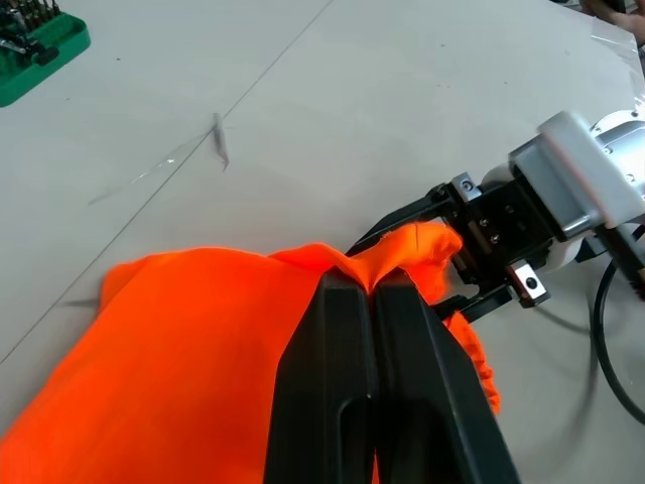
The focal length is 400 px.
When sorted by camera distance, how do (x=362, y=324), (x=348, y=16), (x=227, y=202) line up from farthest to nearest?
(x=348, y=16)
(x=227, y=202)
(x=362, y=324)

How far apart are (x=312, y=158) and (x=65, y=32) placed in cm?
20.6

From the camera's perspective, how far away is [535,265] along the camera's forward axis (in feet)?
0.623

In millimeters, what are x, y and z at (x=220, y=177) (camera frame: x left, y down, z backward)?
(66, -43, -259)

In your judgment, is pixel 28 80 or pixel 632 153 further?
pixel 28 80

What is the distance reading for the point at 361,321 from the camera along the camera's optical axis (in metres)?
0.070

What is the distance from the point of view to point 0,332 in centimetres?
18.4

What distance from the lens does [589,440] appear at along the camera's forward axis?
0.210 meters

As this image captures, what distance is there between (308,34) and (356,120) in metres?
0.120

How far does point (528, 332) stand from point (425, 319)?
203 millimetres

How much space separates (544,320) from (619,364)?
5.0 centimetres

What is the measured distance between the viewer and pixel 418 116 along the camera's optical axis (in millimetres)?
333

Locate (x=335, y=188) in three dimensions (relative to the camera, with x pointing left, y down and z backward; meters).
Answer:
(-0.009, -0.038, -0.273)

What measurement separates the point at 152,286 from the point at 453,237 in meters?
0.143

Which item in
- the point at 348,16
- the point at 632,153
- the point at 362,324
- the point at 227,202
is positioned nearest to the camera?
the point at 362,324

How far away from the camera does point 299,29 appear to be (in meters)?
0.372

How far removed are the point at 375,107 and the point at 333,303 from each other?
0.942ft

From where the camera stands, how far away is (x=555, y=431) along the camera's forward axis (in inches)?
8.26

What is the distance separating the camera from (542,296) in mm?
169

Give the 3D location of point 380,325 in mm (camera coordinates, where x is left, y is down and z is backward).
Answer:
(-10, 14, -70)

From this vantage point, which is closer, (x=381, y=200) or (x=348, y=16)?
(x=381, y=200)

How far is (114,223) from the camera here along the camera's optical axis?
0.226m

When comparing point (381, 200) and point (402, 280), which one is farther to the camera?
point (381, 200)
